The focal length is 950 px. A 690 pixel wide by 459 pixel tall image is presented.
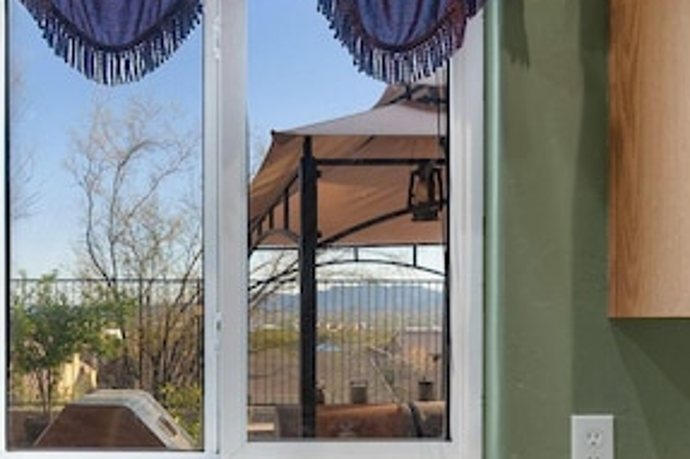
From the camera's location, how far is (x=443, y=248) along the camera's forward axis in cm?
173

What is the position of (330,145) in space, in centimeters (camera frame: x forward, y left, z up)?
(174, 3, 15)

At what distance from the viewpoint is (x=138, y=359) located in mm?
1640

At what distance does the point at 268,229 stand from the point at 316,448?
39 cm

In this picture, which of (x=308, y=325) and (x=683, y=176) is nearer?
(x=683, y=176)

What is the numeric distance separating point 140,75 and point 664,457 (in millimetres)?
1064

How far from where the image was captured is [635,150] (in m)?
1.57

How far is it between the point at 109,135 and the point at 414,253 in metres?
0.58

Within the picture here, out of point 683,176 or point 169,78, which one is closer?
point 683,176

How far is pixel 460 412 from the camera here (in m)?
1.68

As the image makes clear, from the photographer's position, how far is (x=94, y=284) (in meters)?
1.64

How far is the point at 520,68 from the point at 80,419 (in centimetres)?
95

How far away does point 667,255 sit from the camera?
57.6 inches

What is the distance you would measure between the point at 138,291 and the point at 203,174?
24cm

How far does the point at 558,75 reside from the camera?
65.5 inches

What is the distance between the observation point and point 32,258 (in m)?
1.62

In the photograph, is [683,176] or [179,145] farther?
[179,145]

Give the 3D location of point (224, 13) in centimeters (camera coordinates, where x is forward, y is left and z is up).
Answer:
(169, 21, 38)

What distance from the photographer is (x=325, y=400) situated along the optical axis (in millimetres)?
1687

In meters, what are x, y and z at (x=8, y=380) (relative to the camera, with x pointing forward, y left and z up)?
(1.58, 0.59, -0.26)

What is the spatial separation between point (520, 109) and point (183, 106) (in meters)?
0.57
